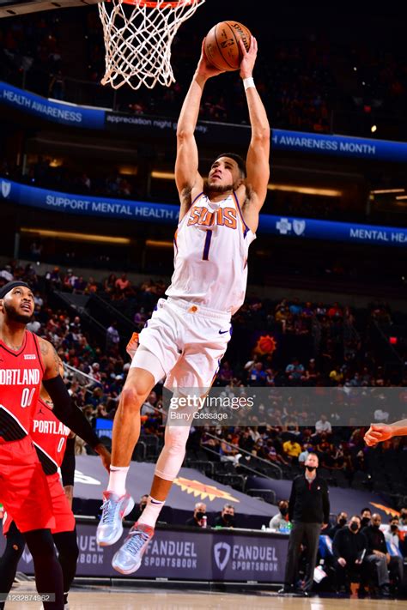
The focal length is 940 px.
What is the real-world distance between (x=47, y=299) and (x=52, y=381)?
18719mm

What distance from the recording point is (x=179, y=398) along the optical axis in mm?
5855

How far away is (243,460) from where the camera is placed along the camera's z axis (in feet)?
66.1

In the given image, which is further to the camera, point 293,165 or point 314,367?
point 293,165

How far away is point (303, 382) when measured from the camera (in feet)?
80.7

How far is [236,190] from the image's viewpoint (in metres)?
6.07

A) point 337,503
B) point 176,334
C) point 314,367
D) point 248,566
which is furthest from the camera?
point 314,367

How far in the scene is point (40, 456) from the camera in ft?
25.8

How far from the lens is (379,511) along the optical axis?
20.3 metres

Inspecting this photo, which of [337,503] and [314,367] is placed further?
[314,367]

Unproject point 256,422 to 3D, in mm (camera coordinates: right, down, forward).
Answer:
(1211, 2698, 21578)

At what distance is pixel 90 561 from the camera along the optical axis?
13305 mm

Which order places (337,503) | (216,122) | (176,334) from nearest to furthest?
1. (176,334)
2. (337,503)
3. (216,122)

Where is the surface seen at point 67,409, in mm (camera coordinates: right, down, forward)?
(-977, 752, 6758)

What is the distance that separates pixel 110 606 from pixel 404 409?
16.2 meters

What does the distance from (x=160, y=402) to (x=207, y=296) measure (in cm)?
1510

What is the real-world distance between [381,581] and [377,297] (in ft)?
63.9

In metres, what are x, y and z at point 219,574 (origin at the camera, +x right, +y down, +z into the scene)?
(0.24, 4.15, 14.47)

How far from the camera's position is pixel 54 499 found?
7.55m

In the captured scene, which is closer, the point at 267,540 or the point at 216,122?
the point at 267,540

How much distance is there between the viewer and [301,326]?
1122 inches

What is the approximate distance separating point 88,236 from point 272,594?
22.5 metres

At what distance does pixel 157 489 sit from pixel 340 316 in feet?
80.1
